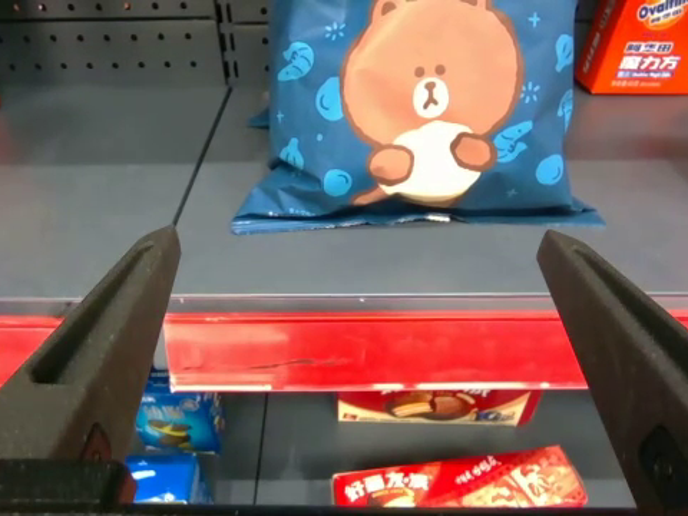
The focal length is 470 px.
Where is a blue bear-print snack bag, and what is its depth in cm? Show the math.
Location: (422, 85)
Edge pixels: (269, 116), (572, 107)
Apparent size = sqrt((572 - 269)**2 + (116 - 107)**2) = 303 px
Real size ~ 16.7 cm
Distance = focal length * real size / apparent size = 470 * 16.7 / 303 = 25.9 cm
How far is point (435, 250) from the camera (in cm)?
25.9
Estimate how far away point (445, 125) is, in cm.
26.6
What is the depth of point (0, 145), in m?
0.362
